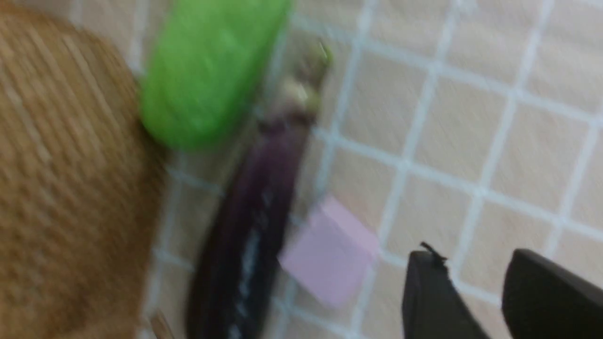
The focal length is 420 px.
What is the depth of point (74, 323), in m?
0.197
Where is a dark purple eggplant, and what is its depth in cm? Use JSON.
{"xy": [249, 235], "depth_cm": 19.6}
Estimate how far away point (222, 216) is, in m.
0.197
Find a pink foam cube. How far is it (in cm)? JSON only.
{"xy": [330, 251], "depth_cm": 19.7}
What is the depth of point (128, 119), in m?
0.197
